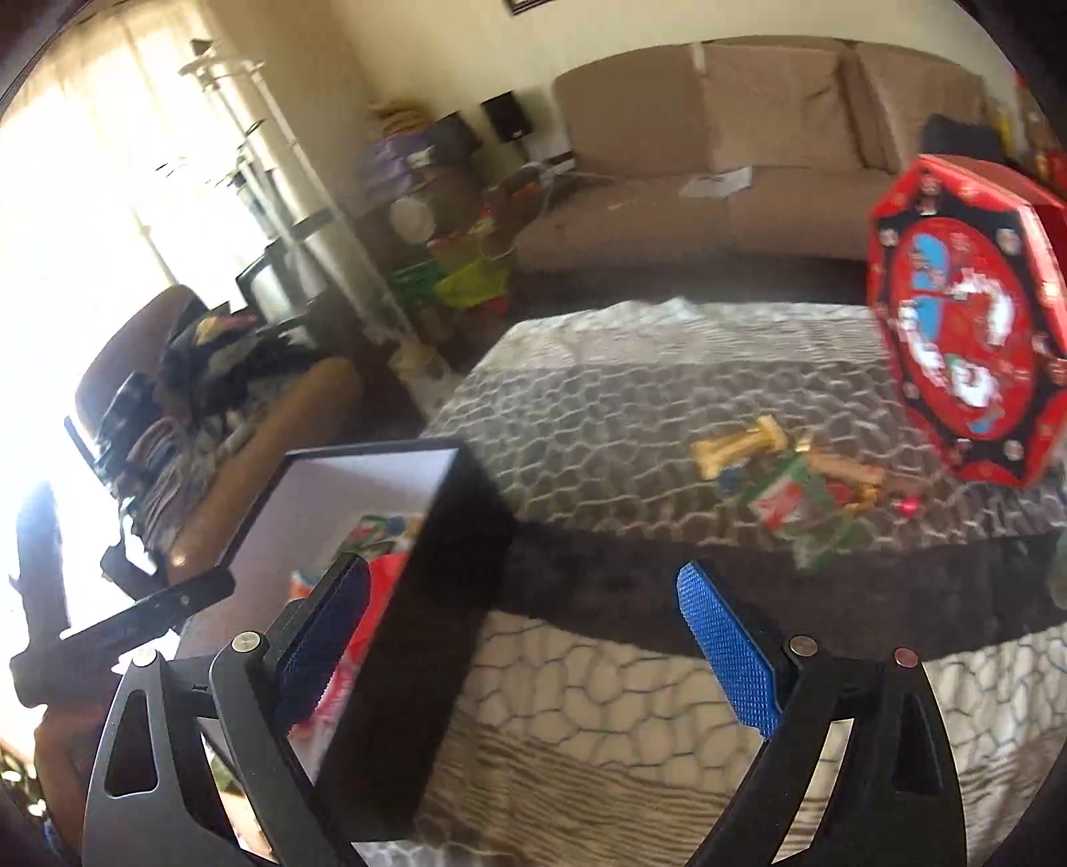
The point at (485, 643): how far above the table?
It's 0in up.
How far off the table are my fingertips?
I'd estimate 8in.
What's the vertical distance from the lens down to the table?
The camera is at 12in.
